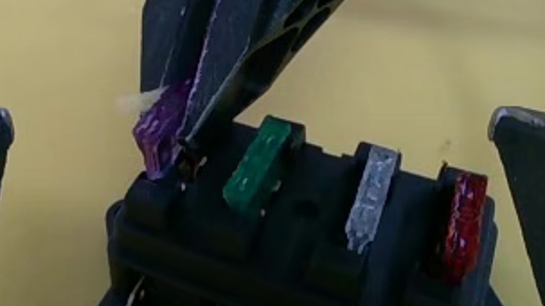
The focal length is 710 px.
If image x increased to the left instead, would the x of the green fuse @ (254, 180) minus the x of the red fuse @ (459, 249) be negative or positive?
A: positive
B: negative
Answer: A
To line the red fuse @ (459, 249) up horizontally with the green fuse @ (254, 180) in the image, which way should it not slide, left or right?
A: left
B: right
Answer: B
